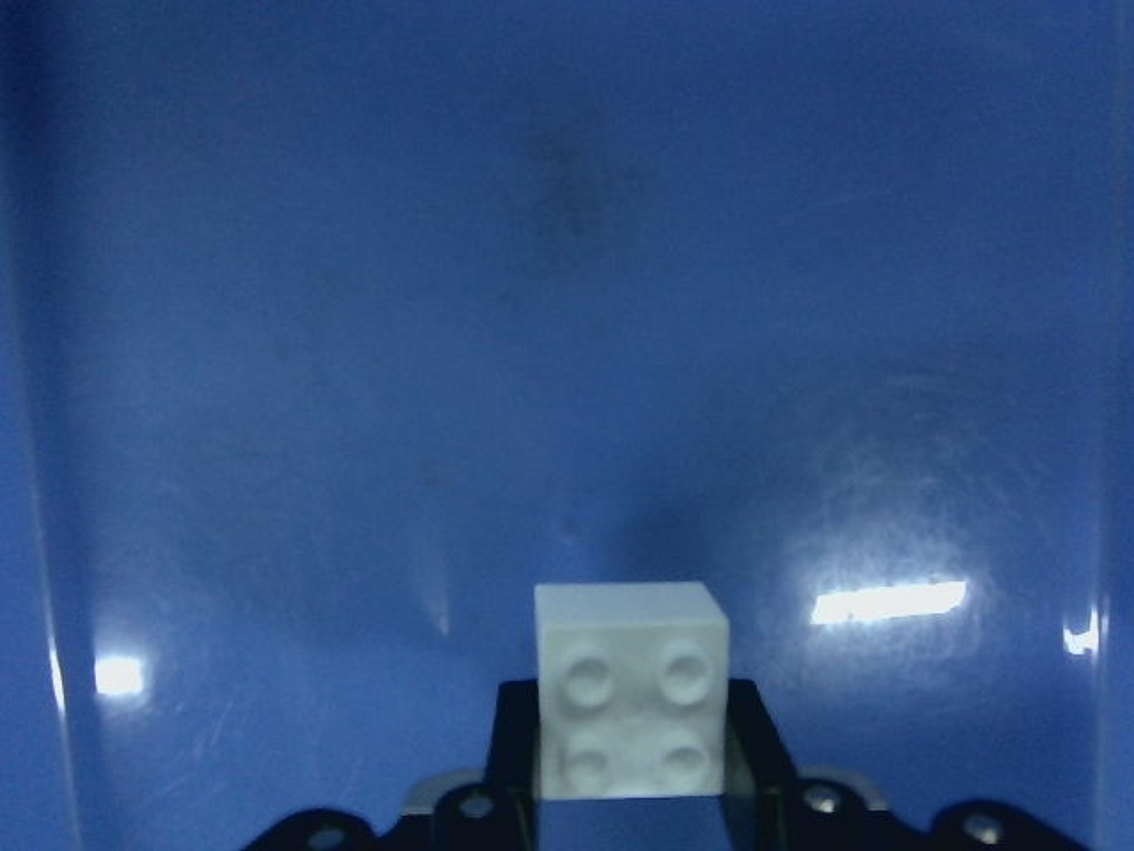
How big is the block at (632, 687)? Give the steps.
True span ≈ 3.6 cm
Edge pixels: (630, 583), (635, 797)
Span in the image = sqrt((635 - 630)^2 + (797 - 583)^2) = 214 px
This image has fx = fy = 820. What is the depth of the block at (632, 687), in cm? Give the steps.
Distance from the camera = focal length * true span / span in the image = 820 * 3.6 / 214 = 13.8 cm
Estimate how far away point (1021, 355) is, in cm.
16.0
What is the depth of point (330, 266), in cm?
15.6
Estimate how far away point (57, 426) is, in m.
0.158
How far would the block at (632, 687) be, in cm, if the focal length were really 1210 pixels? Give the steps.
Distance from the camera = focal length * true span / span in the image = 1210 * 3.6 / 214 = 20.4 cm
